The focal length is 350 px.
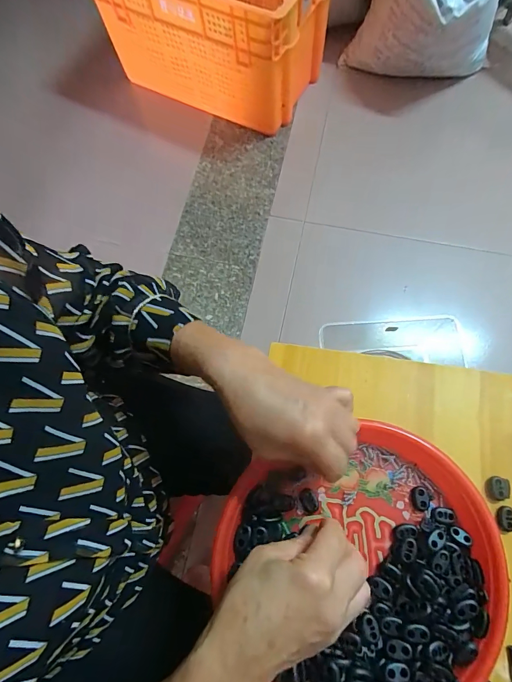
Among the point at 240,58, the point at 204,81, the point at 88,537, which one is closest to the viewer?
the point at 88,537

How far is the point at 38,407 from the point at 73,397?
20 millimetres

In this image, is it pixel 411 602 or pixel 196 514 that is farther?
pixel 196 514

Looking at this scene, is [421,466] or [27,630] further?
[421,466]

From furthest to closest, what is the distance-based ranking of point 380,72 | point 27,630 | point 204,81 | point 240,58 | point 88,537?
point 380,72
point 204,81
point 240,58
point 88,537
point 27,630

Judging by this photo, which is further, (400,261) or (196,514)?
(400,261)

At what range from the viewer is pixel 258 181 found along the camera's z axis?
1.13 m

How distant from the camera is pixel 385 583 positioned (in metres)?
0.28

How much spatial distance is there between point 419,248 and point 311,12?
26.67 inches

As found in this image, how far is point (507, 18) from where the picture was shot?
1344 millimetres

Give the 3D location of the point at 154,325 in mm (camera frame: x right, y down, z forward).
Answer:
(-83, -8, 312)

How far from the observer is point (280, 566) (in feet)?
0.70

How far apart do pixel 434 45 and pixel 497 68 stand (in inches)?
14.73

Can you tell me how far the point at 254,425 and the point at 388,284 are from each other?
109.8cm

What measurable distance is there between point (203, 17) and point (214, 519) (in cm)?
117.0

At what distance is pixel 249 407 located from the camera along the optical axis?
0.25 m

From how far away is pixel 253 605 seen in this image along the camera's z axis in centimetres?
20.1

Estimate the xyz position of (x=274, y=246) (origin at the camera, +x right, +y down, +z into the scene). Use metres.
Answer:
(0.063, -0.256, 1.047)

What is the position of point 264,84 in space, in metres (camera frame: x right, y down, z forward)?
(0.032, -0.661, 1.018)

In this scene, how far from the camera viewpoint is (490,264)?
3.425ft

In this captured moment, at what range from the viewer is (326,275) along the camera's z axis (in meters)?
1.26

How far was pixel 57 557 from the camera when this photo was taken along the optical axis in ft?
0.73

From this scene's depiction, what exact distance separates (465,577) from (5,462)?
35.3 centimetres
